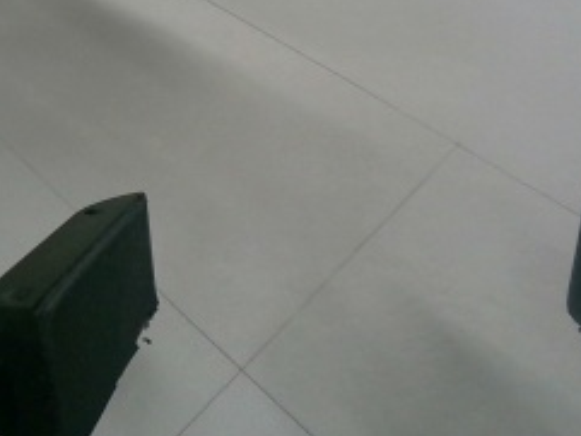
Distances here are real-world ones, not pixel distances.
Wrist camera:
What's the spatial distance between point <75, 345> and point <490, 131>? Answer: Around 13.6 cm, point to point.
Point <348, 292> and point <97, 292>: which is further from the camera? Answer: I'd go with point <348, 292>.
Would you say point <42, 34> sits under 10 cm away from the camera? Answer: No
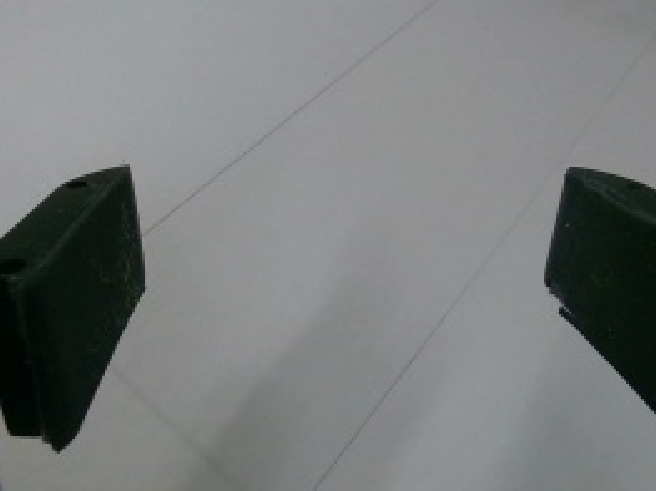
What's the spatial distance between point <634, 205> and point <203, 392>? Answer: Around 11.4 cm, point to point.
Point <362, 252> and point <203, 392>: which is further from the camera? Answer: I'd go with point <362, 252>.
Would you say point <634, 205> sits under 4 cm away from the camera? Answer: No
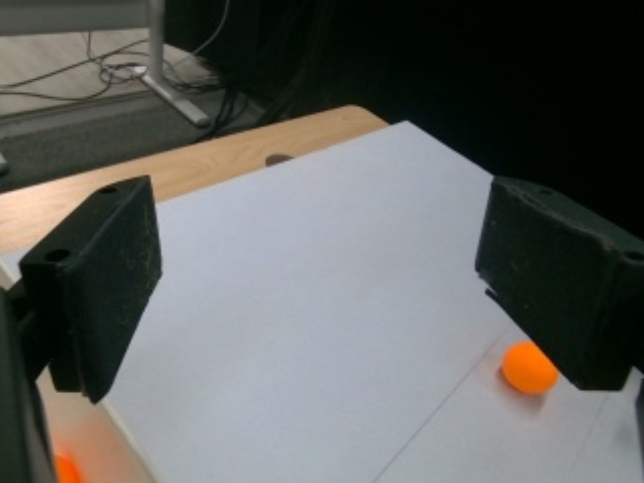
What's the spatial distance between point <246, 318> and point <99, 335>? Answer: Around 27.7 cm, point to point.
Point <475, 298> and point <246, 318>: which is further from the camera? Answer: I'd go with point <475, 298>.
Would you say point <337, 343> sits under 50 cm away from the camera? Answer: Yes
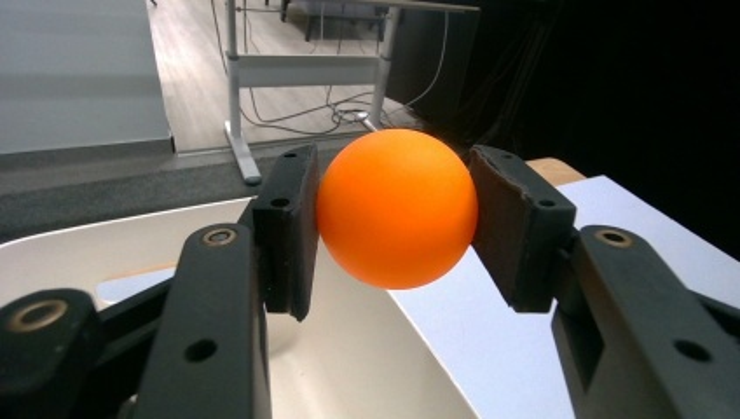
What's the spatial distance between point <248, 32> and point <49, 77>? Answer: Around 234.0 cm, point to point.
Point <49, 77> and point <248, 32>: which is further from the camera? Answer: I'd go with point <248, 32>.
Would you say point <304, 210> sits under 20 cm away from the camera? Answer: Yes
